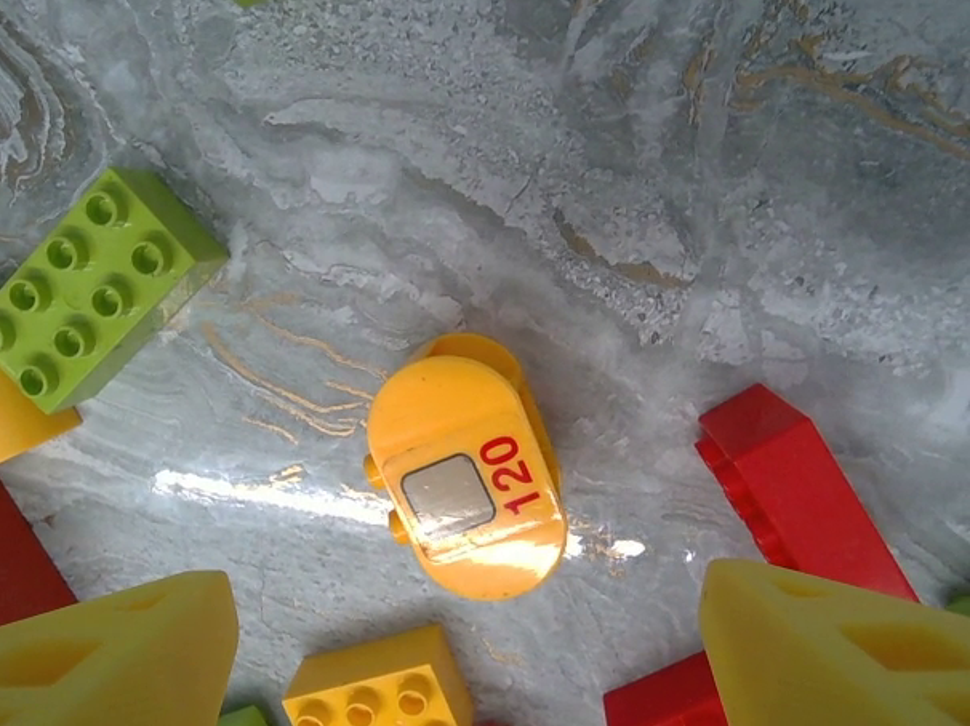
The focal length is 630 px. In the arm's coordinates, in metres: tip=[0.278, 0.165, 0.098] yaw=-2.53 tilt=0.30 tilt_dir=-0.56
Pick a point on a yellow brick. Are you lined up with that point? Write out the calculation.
Yellow brick: at (378, 694)
Where the gripper would land: (492, 471)
Offset right in the picture ≈ -0.034 m
Offset up in the picture ≈ -0.074 m
Picture right, in the arm's axes = (cos(yaw), sin(yaw)) = (cos(-2.53), sin(-2.53)) = (-0.819, -0.574)
Picture up, in the arm's axes = (-sin(yaw), cos(yaw)) = (0.574, -0.819)
Move = offset right * picture right + offset up * picture up = -0.034 * (-0.819, -0.574) + (-0.074) * (0.574, -0.819) = (-0.015, 0.080) m
New position = tip + move = (0.278, 0.165) + (-0.015, 0.080) = (0.263, 0.245) m
Distance to move = sqrt((-0.015)^2 + 0.080^2) = 0.081 m
Lined up (within 0.02 m)? 0.081 >= 0.02, so no
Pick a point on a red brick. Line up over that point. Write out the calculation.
Red brick: at (804, 496)
Where the gripper would land: (492, 471)
Offset right in the picture ≈ 0.071 m
Offset up in the picture ≈ -0.006 m
Picture right, in the arm's axes = (cos(yaw), sin(yaw)) = (cos(-2.53), sin(-2.53)) = (-0.819, -0.574)
Picture up, in the arm's axes = (-sin(yaw), cos(yaw)) = (0.574, -0.819)
Move = offset right * picture right + offset up * picture up = 0.071 * (-0.819, -0.574) + (-0.006) * (0.574, -0.819) = (-0.062, -0.036) m
New position = tip + move = (0.278, 0.165) + (-0.062, -0.036) = (0.216, 0.129) m
Distance to move = sqrt((-0.062)^2 + (-0.036)^2) = 0.072 m
Lined up to begin with (within 0.02 m)? 0.072 >= 0.02, so no
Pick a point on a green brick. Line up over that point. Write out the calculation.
Green brick: at (90, 287)
Where the gripper would land: (492, 471)
Offset right in the picture ≈ -0.103 m
Offset up in the picture ≈ 0.044 m
Picture right, in the arm's axes = (cos(yaw), sin(yaw)) = (cos(-2.53), sin(-2.53)) = (-0.819, -0.574)
Picture up, in the arm's axes = (-sin(yaw), cos(yaw)) = (0.574, -0.819)
Move = offset right * picture right + offset up * picture up = -0.103 * (-0.819, -0.574) + 0.044 * (0.574, -0.819) = (0.110, 0.023) m
New position = tip + move = (0.278, 0.165) + (0.110, 0.023) = (0.388, 0.188) m
Distance to move = sqrt(0.110^2 + 0.023^2) = 0.112 m
Lined up to begin with (within 0.02 m)? 0.112 >= 0.02, so no
